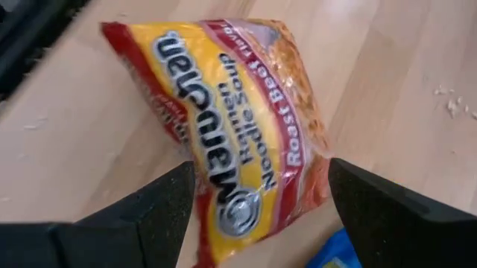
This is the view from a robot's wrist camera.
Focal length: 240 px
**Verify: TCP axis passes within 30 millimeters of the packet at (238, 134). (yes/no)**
Yes.

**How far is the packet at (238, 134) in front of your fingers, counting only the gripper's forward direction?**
0.6 centimeters.

